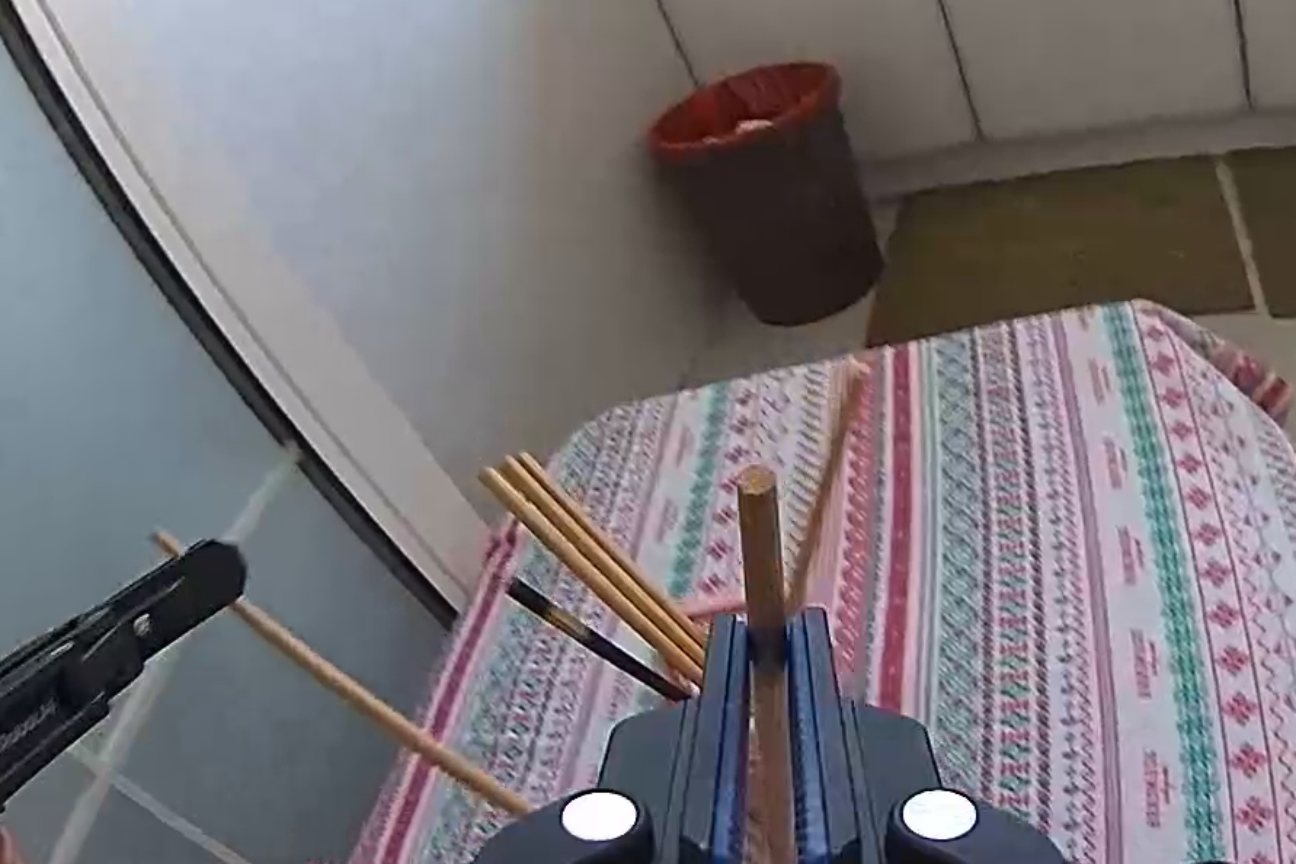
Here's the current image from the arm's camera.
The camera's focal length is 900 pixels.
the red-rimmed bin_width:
22cm
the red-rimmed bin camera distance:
105cm
